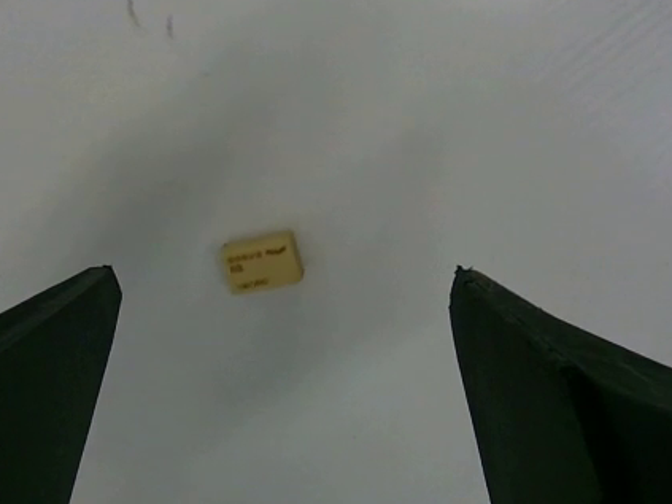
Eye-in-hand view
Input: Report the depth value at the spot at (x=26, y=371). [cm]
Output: 10.2 cm.
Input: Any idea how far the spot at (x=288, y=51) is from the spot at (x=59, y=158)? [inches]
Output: 4.4 in.
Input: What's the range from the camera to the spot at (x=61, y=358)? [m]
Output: 0.118 m.
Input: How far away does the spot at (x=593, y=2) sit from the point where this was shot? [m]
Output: 0.229 m.
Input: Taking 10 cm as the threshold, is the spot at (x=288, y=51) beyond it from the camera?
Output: Yes.
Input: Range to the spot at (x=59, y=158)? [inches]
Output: 10.5 in.
